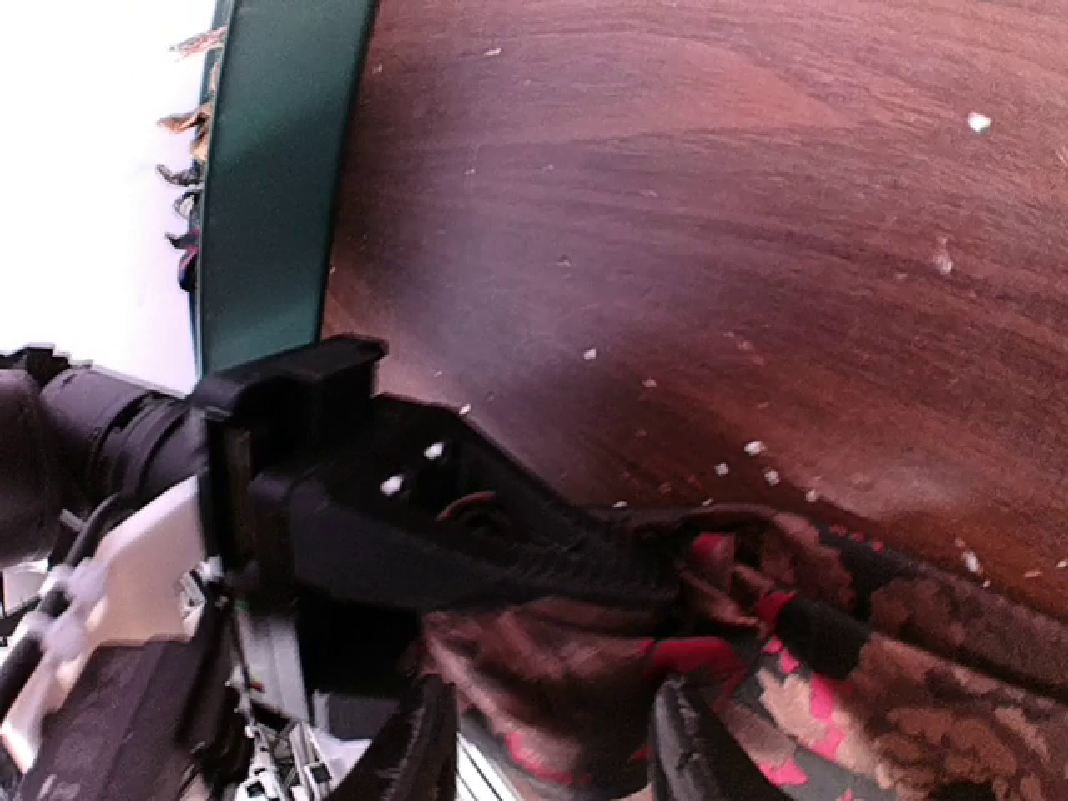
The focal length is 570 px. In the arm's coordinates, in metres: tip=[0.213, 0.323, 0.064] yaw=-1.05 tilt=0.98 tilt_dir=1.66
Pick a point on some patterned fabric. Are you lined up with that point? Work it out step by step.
Patterned fabric: at (870, 675)
Going straight down, the gripper lands at: (551, 700)
Gap right in the picture ≈ 0.040 m
Gap up in the picture ≈ 0.002 m
Picture right, in the arm's axes = (cos(yaw), sin(yaw)) = (cos(-1.05), sin(-1.05)) = (0.498, -0.867)
Picture up, in the arm's axes = (-sin(yaw), cos(yaw)) = (0.867, 0.498)
Move = gap right · picture right + gap up · picture up = 0.040 · (0.498, -0.867) + 0.002 · (0.867, 0.498) = (0.022, -0.034) m
Goal = tip + move = (0.213, 0.323) + (0.022, -0.034) = (0.235, 0.289) m
Length of the move = √(0.022² + (-0.034)²) = 0.040 m
Lined up (within 0.02 m)? 0.040 ≥ 0.02, so no
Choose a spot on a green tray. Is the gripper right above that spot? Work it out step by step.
Green tray: at (294, 50)
Going straight down, the gripper lands at: (551, 700)
Gap right in the picture ≈ -0.212 m
Gap up in the picture ≈ 0.236 m
Picture right, in the arm's axes = (cos(yaw), sin(yaw)) = (cos(-1.05), sin(-1.05)) = (0.498, -0.867)
Picture up, in the arm's axes = (-sin(yaw), cos(yaw)) = (0.867, 0.498)
Move = gap right · picture right + gap up · picture up = -0.212 · (0.498, -0.867) + 0.236 · (0.867, 0.498) = (0.099, 0.301) m
Goal = tip + move = (0.213, 0.323) + (0.099, 0.301) = (0.312, 0.624) m
Length of the move = √(0.099² + 0.301²) = 0.317 m
Lined up (within 0.02 m)? 0.317 ≥ 0.02, so no
